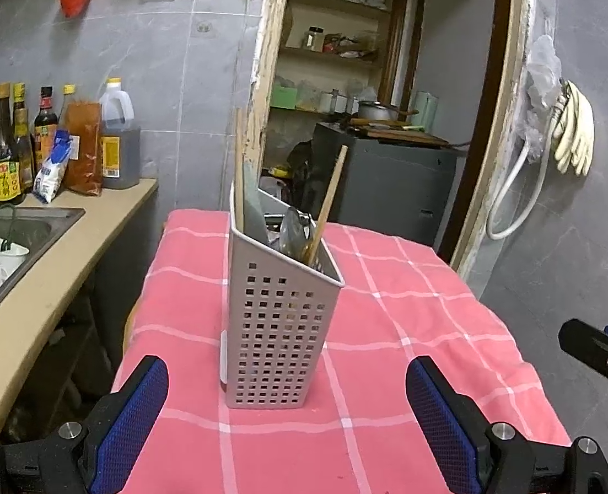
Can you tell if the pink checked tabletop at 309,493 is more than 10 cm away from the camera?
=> yep
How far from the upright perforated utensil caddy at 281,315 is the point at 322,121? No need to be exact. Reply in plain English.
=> From the point at 322,121 to the upright perforated utensil caddy at 281,315 it is 194 cm.
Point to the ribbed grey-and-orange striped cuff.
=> I don't see the ribbed grey-and-orange striped cuff anywhere in the frame.
